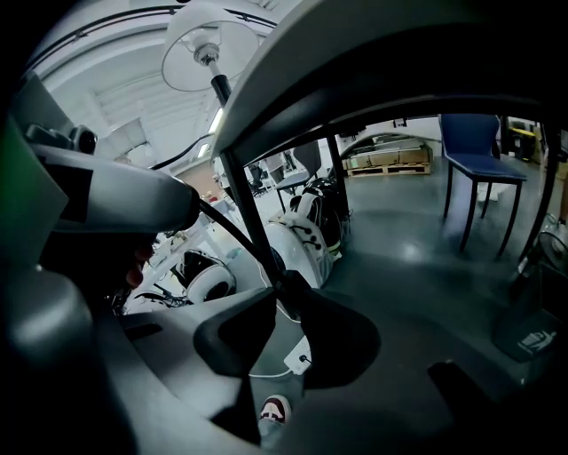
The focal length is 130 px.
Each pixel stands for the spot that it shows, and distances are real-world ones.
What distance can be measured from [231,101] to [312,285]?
659mm

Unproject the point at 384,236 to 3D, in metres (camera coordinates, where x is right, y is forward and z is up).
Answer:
(0.623, 0.757, -0.097)

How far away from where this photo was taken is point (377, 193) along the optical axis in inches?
48.42

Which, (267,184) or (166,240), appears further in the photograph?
(267,184)

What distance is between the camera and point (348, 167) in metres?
1.877

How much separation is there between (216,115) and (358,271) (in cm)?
375.2

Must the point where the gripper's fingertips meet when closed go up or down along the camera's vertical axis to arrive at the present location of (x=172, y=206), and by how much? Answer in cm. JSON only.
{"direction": "up", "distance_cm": 5.9}

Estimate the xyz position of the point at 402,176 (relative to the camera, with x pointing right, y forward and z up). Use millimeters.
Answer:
(1427, 1331, 567)

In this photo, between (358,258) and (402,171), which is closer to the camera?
(358,258)

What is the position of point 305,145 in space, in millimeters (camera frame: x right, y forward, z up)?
(133, 934, 579)

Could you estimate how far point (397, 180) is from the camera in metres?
1.284

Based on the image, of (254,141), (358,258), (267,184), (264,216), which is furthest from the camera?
(267,184)

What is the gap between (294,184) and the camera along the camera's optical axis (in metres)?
1.113

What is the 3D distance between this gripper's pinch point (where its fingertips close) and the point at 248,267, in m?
1.061

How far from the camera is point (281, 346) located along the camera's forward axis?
467 mm

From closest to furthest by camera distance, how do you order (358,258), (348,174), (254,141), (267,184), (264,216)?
(254,141) → (358,258) → (348,174) → (264,216) → (267,184)

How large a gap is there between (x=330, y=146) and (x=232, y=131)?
21.50 inches

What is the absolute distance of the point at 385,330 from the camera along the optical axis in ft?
1.187

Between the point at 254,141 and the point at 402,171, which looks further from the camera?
the point at 402,171

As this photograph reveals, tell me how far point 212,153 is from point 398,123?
302.6cm

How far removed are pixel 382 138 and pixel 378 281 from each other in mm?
1955

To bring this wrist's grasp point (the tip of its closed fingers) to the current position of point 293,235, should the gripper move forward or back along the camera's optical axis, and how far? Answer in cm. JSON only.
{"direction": "forward", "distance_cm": 43.5}

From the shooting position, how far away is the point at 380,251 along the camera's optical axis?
0.680m

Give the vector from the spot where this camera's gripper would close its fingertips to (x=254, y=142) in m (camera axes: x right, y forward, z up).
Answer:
(-0.049, 0.093, 0.184)

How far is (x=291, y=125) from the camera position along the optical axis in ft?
0.458

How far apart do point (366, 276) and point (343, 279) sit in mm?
124

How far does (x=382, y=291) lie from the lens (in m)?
0.501
